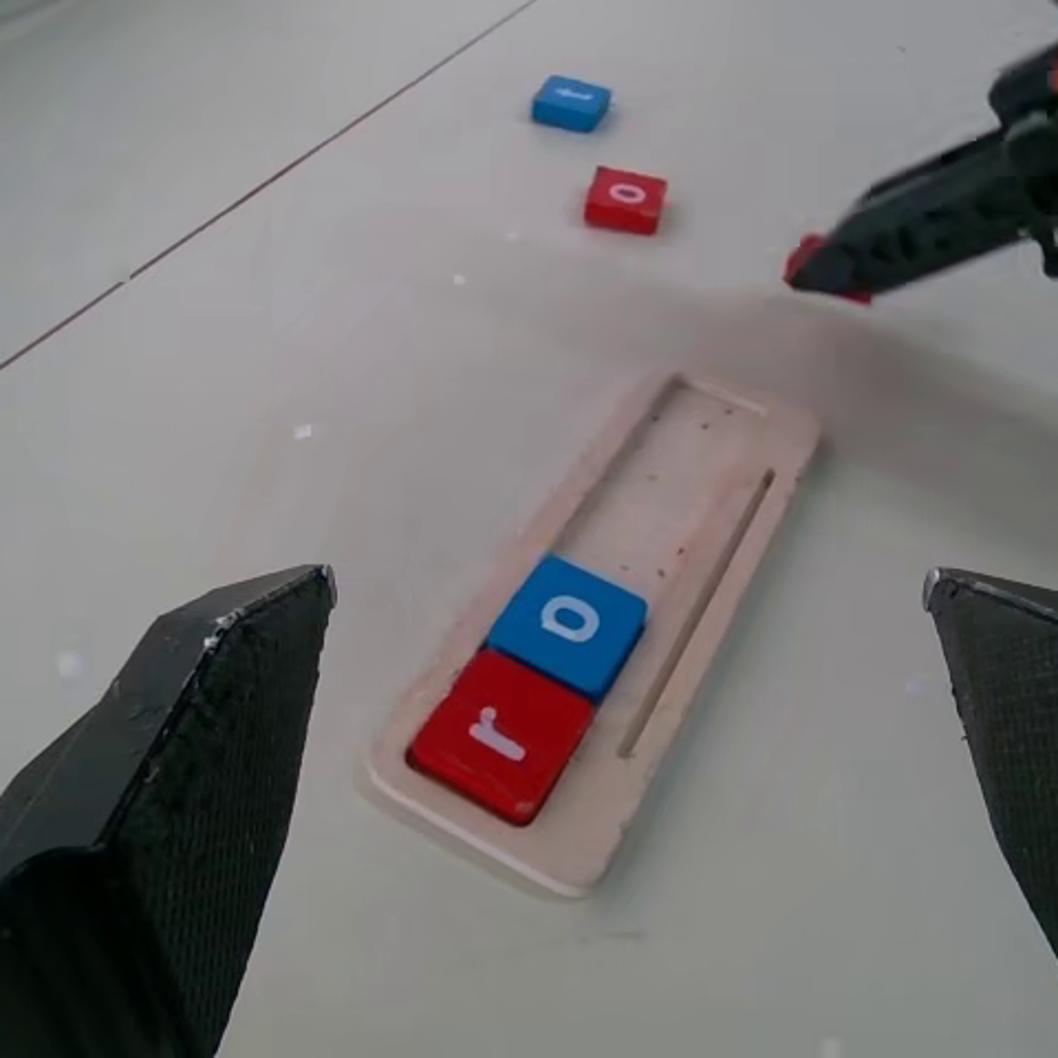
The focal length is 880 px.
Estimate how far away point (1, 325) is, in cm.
28.2
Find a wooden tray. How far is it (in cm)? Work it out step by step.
Pixel: (673, 505)
Opposite edges: (498, 558), (706, 670)
Size in pixels = √((706 - 498)² + (670 - 558)²) = 236 px
Physical size ≈ 6.1 cm
Distance = focal length · physical size / size in pixels = 880 · 6.1 / 236 = 22.7 cm
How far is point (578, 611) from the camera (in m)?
0.216
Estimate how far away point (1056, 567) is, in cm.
24.9
